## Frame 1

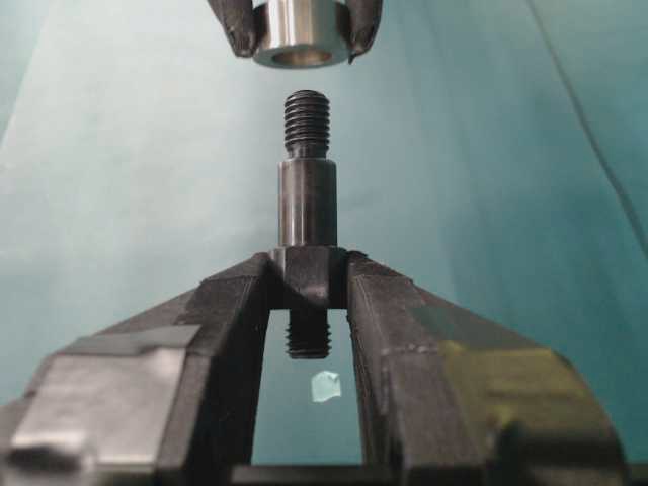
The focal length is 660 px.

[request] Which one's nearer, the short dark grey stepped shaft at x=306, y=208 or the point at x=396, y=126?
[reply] The short dark grey stepped shaft at x=306, y=208
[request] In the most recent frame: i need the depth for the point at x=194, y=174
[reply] About 35.2 cm
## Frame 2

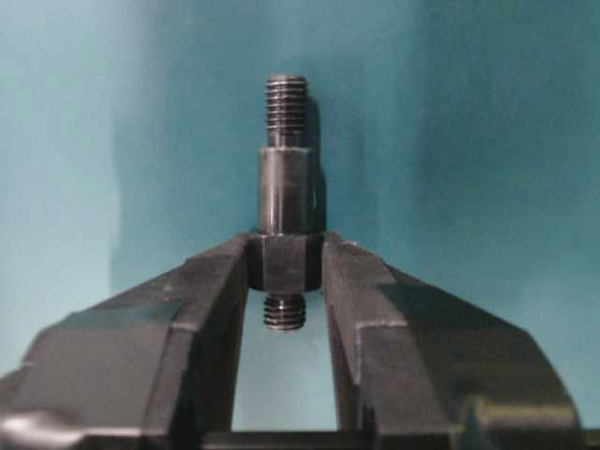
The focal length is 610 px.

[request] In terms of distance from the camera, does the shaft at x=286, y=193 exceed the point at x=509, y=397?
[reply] Yes
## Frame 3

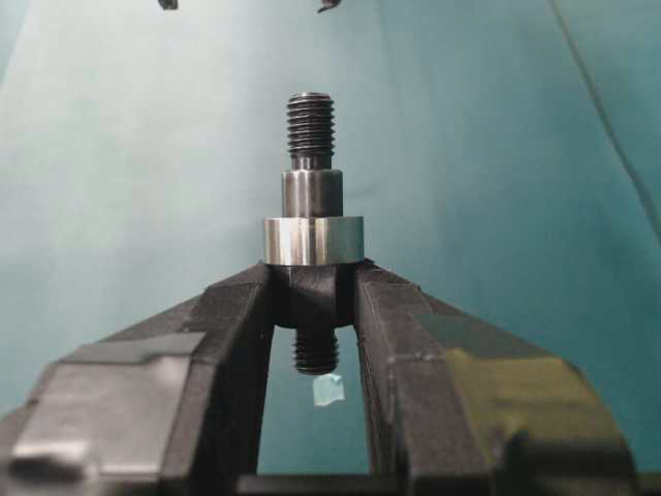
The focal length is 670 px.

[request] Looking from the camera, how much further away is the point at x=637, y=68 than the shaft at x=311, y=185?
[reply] About 20.9 cm
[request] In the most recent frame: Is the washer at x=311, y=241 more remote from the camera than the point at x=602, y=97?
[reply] No
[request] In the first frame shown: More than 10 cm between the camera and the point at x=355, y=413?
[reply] Yes
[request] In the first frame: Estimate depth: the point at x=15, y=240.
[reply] About 33.4 cm
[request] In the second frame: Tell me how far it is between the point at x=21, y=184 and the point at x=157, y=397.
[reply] About 10.6 cm
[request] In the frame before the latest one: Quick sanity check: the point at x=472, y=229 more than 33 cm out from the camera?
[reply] No
